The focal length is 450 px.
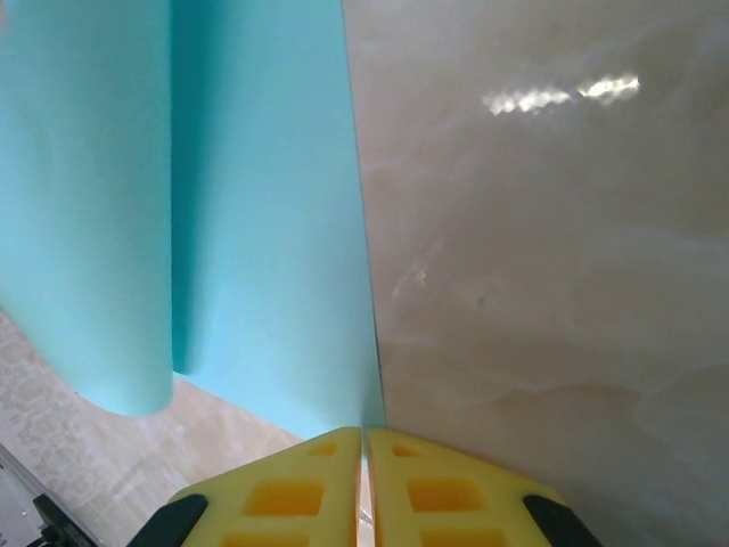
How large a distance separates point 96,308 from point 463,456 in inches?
3.21

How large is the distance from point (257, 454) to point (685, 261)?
11.2 centimetres

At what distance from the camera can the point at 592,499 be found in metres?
0.065

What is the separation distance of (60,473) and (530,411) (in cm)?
38.5

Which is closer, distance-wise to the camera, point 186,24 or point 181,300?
point 186,24

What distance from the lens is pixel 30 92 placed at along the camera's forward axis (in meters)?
0.069

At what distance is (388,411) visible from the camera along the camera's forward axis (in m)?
0.084

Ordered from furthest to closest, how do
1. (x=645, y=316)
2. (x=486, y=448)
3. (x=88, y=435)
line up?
1. (x=88, y=435)
2. (x=486, y=448)
3. (x=645, y=316)

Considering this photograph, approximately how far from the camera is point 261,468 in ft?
0.234

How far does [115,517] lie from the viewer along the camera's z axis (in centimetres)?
27.8

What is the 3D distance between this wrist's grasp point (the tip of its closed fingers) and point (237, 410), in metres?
0.045

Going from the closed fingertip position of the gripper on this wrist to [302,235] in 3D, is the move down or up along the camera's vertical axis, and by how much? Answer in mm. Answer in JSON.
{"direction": "up", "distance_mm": 43}

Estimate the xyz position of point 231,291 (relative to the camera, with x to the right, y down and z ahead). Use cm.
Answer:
(-2.9, 0.3, 9.7)

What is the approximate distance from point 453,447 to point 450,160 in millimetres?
49

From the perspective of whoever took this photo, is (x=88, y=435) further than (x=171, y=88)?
Yes

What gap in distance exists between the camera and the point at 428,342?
0.072 metres

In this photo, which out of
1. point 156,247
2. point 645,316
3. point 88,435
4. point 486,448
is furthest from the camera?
point 88,435

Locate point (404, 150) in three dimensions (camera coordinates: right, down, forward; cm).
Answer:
(0.5, -1.7, 6.1)

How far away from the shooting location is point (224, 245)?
0.301 feet

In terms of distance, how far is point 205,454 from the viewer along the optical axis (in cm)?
14.7

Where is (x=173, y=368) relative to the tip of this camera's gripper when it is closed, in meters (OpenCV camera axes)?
(-0.058, -0.008, 0.041)

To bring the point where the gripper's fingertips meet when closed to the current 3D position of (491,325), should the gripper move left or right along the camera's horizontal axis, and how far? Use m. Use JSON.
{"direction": "right", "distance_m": 0.017}

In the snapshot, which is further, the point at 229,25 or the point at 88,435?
the point at 88,435

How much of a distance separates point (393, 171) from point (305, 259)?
0.080ft

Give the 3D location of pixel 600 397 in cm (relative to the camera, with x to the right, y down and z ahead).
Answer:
(3.1, 1.5, 5.8)

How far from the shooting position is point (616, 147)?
4.6 centimetres
